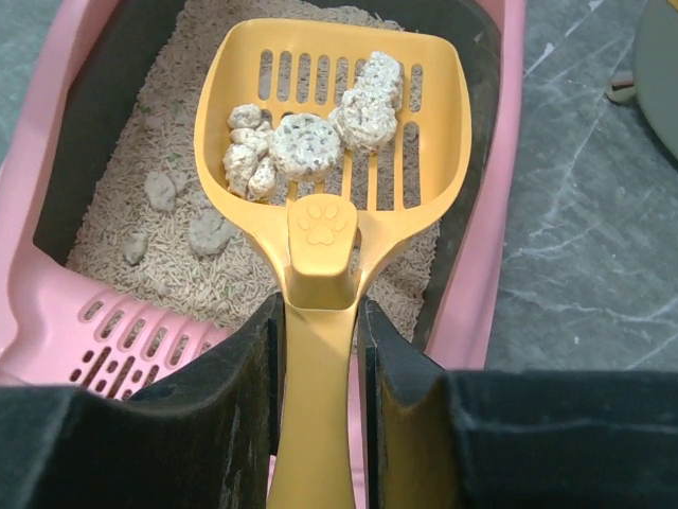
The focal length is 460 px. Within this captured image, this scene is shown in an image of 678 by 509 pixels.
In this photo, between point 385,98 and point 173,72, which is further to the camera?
point 173,72

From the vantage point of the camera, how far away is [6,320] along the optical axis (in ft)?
0.692

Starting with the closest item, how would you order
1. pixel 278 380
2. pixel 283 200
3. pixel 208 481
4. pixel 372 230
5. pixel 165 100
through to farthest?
1. pixel 208 481
2. pixel 278 380
3. pixel 372 230
4. pixel 283 200
5. pixel 165 100

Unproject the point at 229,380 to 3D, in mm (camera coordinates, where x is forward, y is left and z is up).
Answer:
(80, 19, -22)

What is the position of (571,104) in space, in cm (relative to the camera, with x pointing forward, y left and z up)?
(38.1, -19.5, 12.6)

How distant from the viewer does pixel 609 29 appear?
40.8 cm

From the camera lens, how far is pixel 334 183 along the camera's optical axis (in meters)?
0.191

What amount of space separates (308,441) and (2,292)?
18.0cm

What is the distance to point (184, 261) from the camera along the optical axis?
0.297 meters

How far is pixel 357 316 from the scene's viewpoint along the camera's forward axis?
129 mm

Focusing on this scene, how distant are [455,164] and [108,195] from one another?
0.792 feet

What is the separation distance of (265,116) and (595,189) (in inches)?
11.18

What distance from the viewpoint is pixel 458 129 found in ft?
0.577

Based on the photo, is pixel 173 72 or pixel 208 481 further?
pixel 173 72

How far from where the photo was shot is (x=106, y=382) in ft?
0.729

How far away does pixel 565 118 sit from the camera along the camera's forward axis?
0.376 meters

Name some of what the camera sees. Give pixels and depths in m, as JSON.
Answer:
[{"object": "orange slotted scoop", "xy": [332, 86], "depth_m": 0.203}, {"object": "slotted ledge", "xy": [125, 334], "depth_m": 0.230}]

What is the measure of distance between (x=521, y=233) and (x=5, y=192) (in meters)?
0.324
